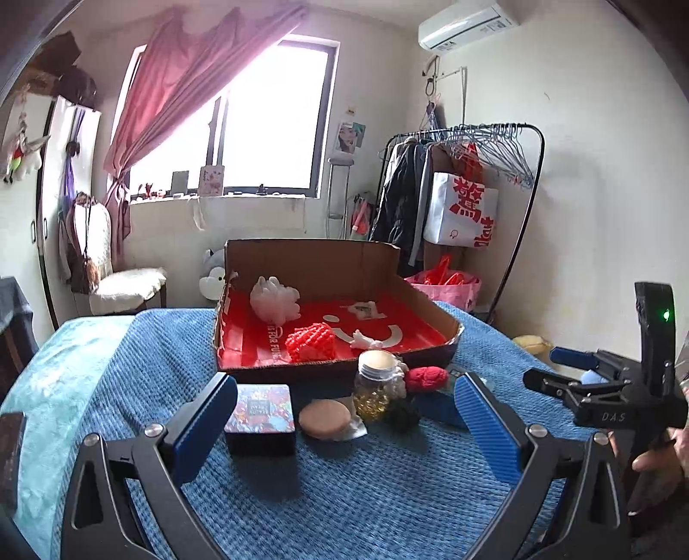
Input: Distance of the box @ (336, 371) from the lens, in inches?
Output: The camera is 13.0 inches from the box @ (336, 371).
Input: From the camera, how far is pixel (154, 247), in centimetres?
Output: 155.1 centimetres.
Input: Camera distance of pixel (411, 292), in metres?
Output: Roughly 0.518 metres from the viewpoint.
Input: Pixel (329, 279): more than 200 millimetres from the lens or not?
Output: yes
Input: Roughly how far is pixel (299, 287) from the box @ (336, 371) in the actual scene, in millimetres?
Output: The distance is about 264 millimetres.
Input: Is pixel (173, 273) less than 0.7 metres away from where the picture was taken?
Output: no
